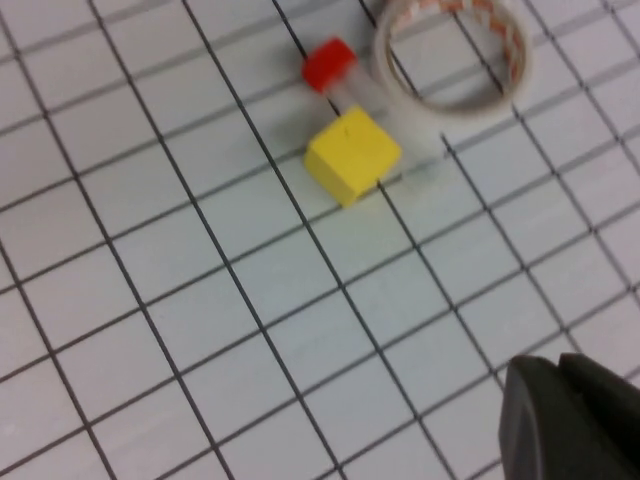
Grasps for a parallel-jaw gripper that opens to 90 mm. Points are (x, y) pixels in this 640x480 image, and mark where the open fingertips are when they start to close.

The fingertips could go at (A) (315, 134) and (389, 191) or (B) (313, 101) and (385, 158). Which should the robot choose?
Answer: A

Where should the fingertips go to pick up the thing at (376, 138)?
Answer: [[326, 103], [369, 234]]

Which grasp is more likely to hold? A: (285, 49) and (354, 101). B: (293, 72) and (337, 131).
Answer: A

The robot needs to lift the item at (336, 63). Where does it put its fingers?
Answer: [[304, 44], [350, 92]]

